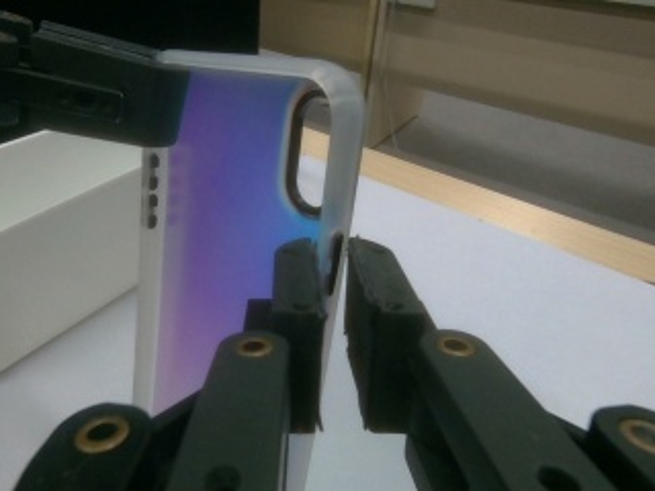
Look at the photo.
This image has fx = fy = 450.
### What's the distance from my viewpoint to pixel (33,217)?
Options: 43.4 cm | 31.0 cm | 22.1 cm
22.1 cm

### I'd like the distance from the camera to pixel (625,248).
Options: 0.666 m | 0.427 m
0.427 m

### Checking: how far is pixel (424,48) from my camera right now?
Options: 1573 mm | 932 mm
1573 mm

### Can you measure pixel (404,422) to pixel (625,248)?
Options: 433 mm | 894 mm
433 mm

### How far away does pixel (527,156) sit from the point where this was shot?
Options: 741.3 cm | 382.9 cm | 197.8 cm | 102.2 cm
197.8 cm

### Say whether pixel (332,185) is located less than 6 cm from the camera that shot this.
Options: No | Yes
No

